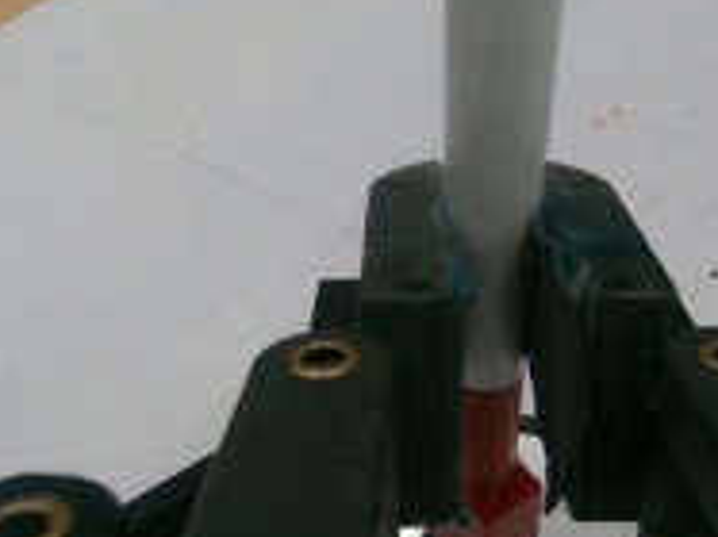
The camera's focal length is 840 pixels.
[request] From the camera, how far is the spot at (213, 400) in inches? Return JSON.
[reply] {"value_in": 6.5}
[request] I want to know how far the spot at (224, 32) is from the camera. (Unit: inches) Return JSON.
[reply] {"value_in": 10.1}
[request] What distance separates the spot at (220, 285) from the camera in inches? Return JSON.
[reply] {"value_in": 7.3}
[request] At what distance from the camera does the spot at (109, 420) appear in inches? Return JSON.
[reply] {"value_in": 6.5}
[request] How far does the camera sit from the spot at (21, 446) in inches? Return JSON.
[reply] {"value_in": 6.5}
